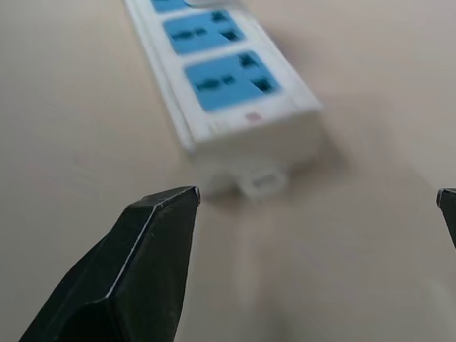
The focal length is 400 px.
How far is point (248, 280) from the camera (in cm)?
14.8
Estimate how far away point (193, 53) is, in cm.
18.6
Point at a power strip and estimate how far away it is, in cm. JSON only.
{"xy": [245, 114], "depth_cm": 15.8}
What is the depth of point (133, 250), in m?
0.066
